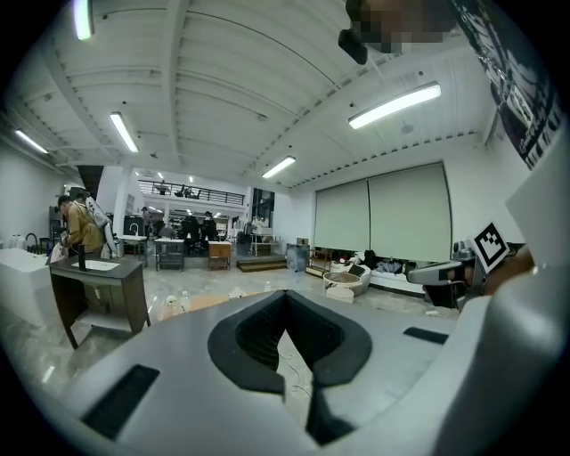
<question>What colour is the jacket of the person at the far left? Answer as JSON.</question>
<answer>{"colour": "tan"}</answer>
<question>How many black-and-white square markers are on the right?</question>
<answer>One</answer>
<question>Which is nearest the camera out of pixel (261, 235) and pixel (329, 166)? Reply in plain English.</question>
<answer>Between pixel (329, 166) and pixel (261, 235), the nearer to the camera turns out to be pixel (329, 166).</answer>
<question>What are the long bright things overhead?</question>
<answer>Ceiling lights</answer>
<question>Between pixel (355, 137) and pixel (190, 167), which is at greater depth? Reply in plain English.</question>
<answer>Out of pixel (355, 137) and pixel (190, 167), the one further from the camera is pixel (190, 167).</answer>
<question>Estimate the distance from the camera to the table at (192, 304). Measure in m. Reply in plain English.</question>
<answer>In this image, the depth of the table at (192, 304) is roughly 0.97 m.</answer>
